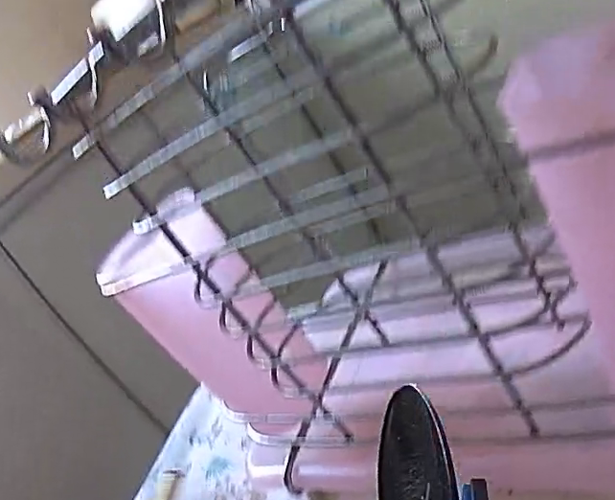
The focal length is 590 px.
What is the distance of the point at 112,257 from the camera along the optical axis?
293 mm

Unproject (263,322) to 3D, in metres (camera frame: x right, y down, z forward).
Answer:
(-0.022, 0.035, 0.290)

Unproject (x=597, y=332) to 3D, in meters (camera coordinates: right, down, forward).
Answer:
(0.092, 0.025, 0.171)

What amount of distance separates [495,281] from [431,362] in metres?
0.050

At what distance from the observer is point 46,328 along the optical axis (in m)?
0.832

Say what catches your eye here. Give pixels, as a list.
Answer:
- black spoon (412, 468)

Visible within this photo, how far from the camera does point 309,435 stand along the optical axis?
294mm

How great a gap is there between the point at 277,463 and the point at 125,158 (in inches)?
31.19

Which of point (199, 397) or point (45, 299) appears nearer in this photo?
point (199, 397)

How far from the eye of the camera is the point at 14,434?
2.499 feet

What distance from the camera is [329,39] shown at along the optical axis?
1.152 metres

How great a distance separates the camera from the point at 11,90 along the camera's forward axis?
1350 millimetres

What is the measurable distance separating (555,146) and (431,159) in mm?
1117

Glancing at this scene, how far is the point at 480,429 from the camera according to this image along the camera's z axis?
22.5cm

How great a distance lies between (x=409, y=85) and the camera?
3.732 feet

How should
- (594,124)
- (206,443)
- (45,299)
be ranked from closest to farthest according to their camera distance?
(594,124)
(206,443)
(45,299)

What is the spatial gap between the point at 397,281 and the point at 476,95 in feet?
2.729
